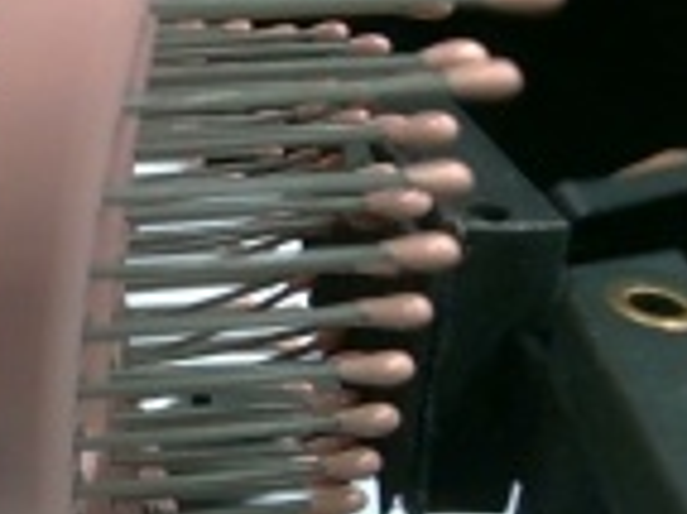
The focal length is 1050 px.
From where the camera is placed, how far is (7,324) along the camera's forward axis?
6.6 centimetres

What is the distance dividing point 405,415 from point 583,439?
19 mm

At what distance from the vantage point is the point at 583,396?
0.262 feet

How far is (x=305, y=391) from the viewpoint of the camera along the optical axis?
94mm

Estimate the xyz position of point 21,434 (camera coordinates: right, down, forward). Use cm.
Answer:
(-2.2, 1.2, 6.9)

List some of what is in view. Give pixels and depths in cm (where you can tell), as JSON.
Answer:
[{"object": "brush", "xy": [50, 281], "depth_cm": 6.5}, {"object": "ball-tipped bristles", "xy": [338, 305]}]

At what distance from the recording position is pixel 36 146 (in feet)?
0.21

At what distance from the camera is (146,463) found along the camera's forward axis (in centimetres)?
9.0

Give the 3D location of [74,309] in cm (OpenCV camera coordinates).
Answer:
(-1.8, 0.4, 6.7)

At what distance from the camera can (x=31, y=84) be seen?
0.203 feet

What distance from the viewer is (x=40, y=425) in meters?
0.07

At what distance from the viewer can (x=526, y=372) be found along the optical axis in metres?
0.09
